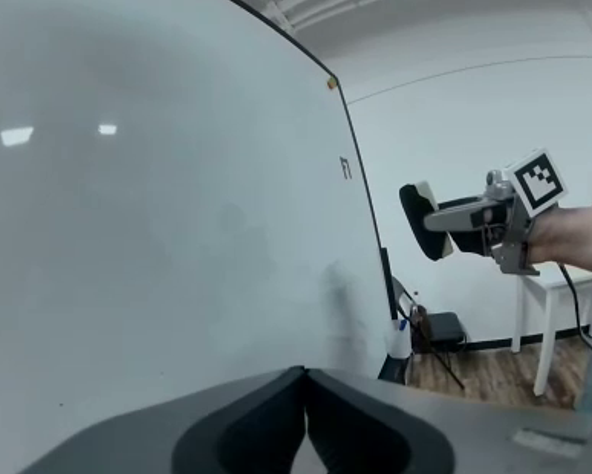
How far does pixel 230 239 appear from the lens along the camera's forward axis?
25.3 centimetres

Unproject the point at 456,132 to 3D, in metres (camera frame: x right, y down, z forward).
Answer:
(1.159, -0.780, 1.423)

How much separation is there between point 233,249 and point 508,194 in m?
0.345

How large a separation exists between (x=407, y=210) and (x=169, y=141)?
30.1 cm

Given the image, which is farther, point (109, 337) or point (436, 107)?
point (436, 107)

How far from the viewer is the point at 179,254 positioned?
201 mm

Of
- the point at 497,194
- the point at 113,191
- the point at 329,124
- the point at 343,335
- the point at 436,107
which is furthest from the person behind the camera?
the point at 436,107

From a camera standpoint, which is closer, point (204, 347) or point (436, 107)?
point (204, 347)

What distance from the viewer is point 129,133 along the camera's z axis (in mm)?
175

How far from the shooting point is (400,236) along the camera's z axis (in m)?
1.698

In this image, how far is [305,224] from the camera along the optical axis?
1.260 ft

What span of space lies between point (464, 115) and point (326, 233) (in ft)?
5.719

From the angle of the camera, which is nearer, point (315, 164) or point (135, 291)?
point (135, 291)

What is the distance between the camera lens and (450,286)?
1549 mm

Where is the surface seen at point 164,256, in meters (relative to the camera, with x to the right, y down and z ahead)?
(-0.117, 0.016, 0.189)

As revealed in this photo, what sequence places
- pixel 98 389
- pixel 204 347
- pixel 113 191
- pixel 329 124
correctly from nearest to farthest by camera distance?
pixel 98 389 < pixel 113 191 < pixel 204 347 < pixel 329 124

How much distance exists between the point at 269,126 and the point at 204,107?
12.4cm

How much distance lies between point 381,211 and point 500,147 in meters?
1.017

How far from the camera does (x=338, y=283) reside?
0.447 meters

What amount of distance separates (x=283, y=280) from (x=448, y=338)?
1.497 m

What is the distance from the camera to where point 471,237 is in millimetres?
299

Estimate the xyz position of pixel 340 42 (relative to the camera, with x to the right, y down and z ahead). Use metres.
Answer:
(0.384, -1.725, 1.706)

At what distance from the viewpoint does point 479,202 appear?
0.263 metres
